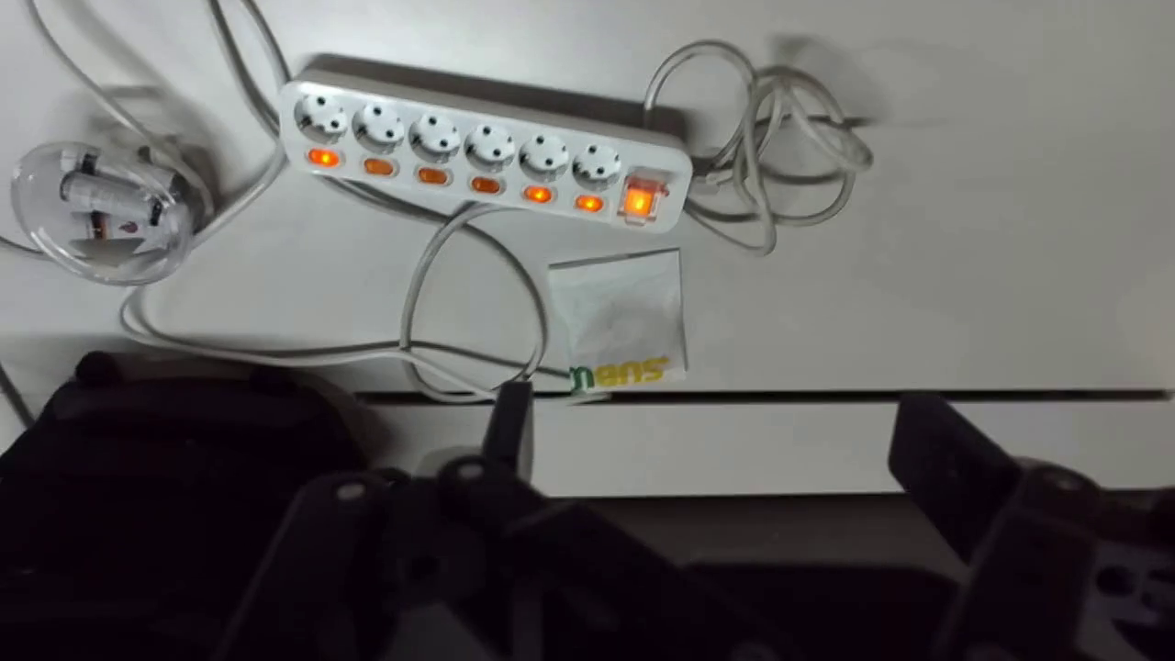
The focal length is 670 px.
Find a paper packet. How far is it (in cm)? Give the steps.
Position in the image: (619, 318)
Endpoints: (551, 329), (683, 314)
Size in the image = √((683 − 551)² + (329 − 314)²) = 133 px
Physical size ≈ 13.2 cm
Depth = focal length × physical size / size in the image = 670 × 13.2 / 133 = 66.5 cm
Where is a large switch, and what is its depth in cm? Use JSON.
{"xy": [639, 201], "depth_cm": 54.2}
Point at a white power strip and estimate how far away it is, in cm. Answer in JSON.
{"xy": [462, 151], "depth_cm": 51.8}
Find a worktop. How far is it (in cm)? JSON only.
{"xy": [963, 274], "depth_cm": 66.8}
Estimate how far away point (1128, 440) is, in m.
0.829
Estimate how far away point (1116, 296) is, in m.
0.696
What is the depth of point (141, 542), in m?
0.543
